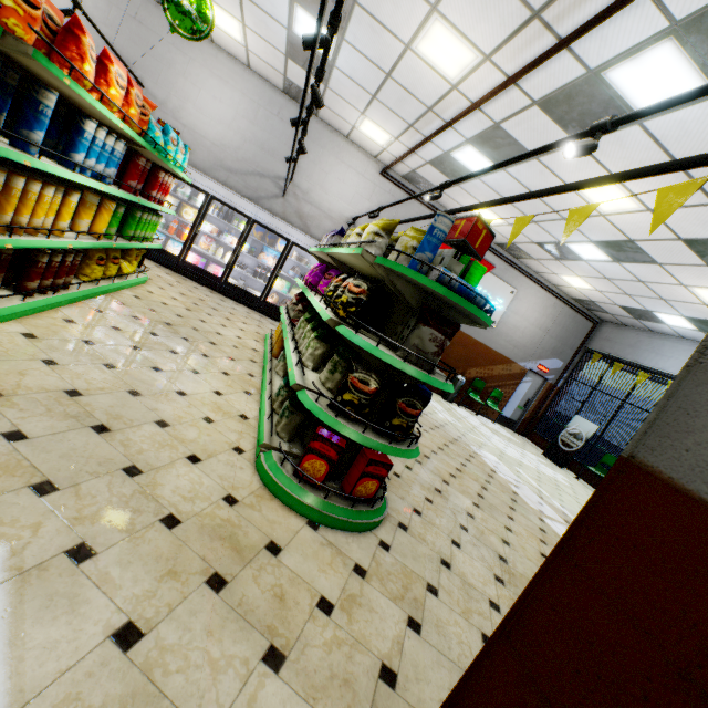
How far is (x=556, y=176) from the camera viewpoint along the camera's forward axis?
607cm

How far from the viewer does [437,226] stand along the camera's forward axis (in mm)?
2496

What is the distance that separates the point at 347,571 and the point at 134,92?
4.52 meters

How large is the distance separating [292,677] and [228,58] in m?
11.0

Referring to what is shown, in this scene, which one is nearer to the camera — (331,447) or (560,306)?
(331,447)

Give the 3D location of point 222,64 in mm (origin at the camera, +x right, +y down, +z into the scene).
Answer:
(-3044, -6716, 8219)

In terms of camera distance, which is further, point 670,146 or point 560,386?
point 560,386

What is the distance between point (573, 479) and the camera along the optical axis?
1018cm

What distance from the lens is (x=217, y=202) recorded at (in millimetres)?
8758

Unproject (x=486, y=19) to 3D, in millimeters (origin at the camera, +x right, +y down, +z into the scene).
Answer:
(1500, -3796, 4016)

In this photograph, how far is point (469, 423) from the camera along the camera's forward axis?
32.8 feet

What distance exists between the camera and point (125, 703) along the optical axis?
1216 mm

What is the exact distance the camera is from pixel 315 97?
361 centimetres

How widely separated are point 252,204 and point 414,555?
8.04m

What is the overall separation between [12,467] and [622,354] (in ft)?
46.7

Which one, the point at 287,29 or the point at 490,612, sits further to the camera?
the point at 287,29

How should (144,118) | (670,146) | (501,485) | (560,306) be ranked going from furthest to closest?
(560,306), (501,485), (670,146), (144,118)

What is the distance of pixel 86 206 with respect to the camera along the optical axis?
3674 millimetres

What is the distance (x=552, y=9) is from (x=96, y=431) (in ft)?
18.2

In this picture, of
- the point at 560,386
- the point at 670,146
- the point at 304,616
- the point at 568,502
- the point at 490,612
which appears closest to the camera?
the point at 304,616

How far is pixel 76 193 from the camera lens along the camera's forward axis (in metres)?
3.17

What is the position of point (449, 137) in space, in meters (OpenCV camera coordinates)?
(1.80, -4.08, 6.68)

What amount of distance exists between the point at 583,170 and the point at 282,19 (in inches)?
219
